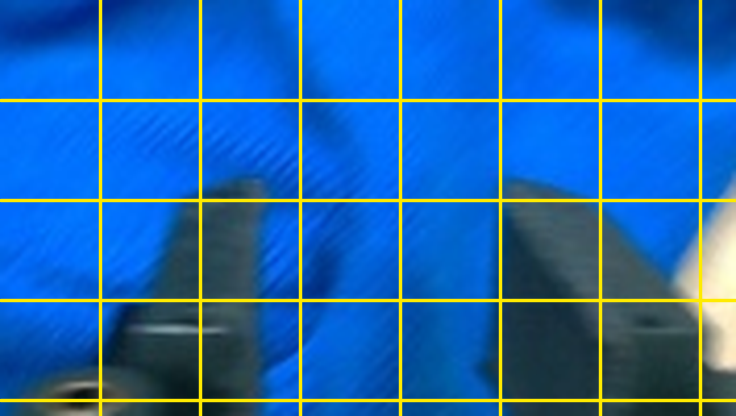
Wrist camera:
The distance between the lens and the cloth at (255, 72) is 0.188m.
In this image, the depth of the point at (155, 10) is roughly 0.194m.
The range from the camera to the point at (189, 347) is 0.071m.
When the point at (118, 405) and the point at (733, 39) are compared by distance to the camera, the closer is the point at (118, 405).
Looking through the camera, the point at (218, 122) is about 0.180m away.
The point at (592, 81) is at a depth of 0.192m.
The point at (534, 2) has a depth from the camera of 0.200m.
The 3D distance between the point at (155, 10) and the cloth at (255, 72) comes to 0.028m.
